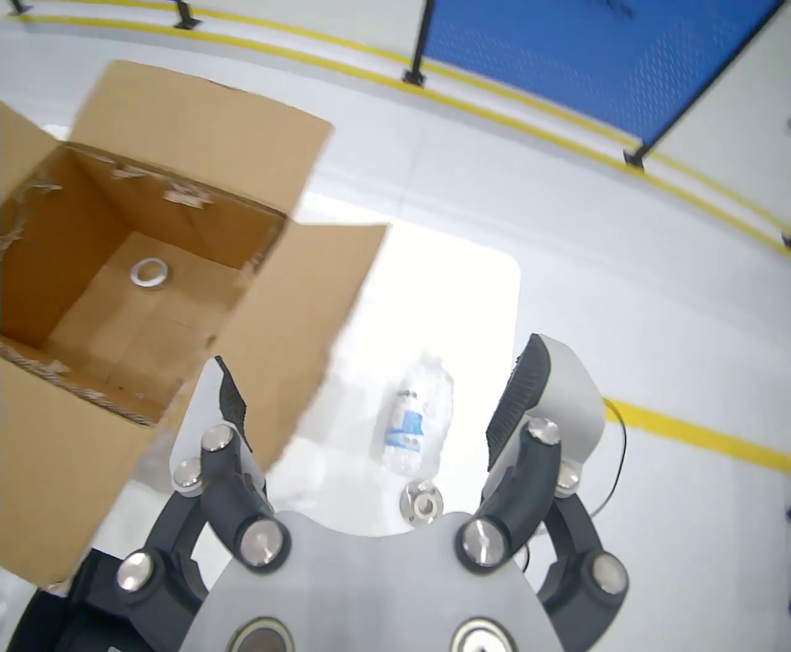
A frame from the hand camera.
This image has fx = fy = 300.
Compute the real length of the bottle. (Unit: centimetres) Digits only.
15.1
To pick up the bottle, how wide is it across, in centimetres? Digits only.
7.6
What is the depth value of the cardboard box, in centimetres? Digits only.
32.2
